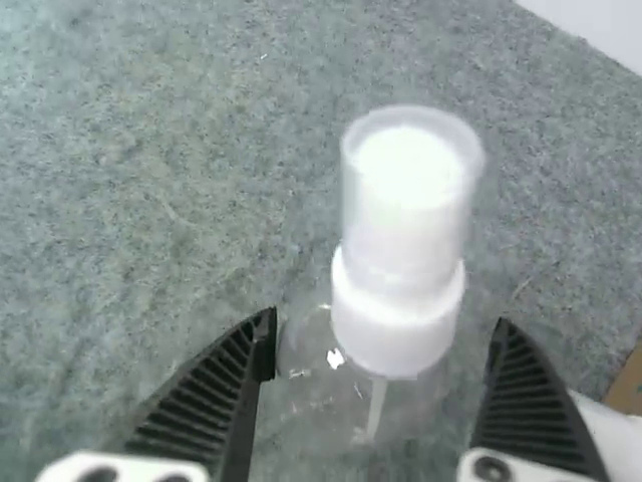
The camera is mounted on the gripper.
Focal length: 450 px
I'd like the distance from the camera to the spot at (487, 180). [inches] roughly 10.4in
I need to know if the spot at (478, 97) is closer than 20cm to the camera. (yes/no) no
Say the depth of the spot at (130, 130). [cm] roughly 25.9cm
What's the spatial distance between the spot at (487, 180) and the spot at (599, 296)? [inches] roughly 3.4in
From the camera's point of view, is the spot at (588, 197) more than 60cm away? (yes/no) no
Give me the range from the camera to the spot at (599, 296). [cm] roughly 23.5cm
